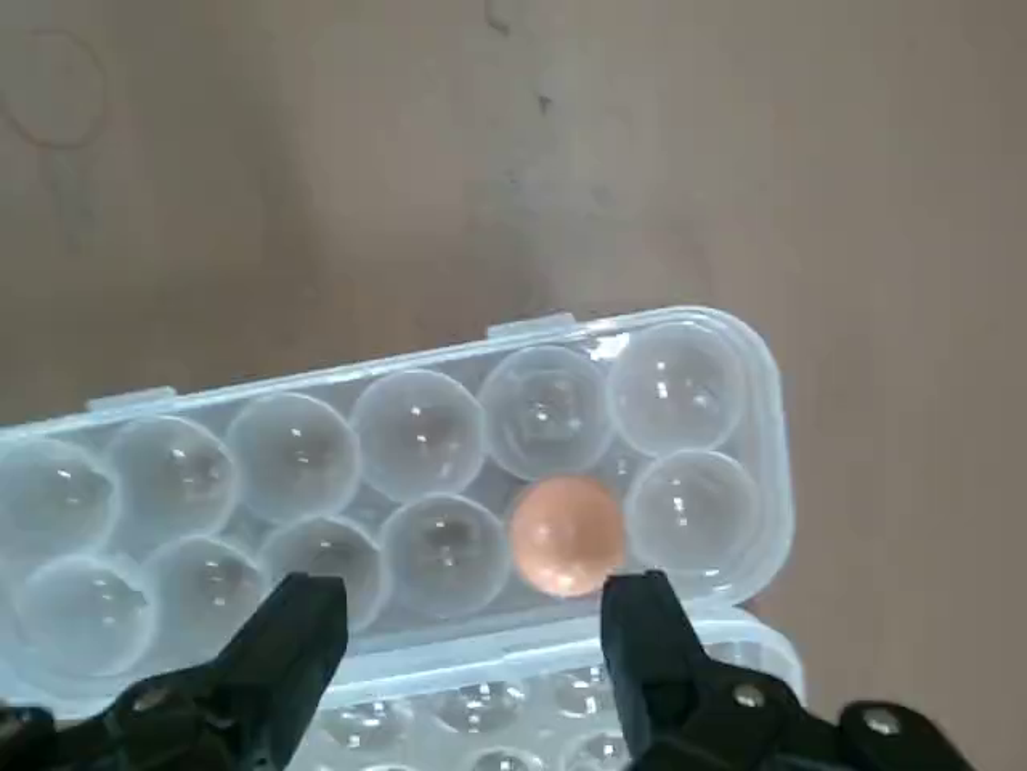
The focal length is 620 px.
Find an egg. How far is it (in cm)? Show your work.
Location: (568, 521)
Edges: (567, 477), (567, 596)
Span in the image = 596 − 477 = 119 px
Real span ≈ 4.1 cm
Depth = focal length × real span ÷ span in the image = 620 × 4.1 ÷ 119 = 21.4 cm
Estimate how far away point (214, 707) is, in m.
0.09
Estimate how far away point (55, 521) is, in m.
0.24
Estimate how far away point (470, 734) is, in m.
0.26
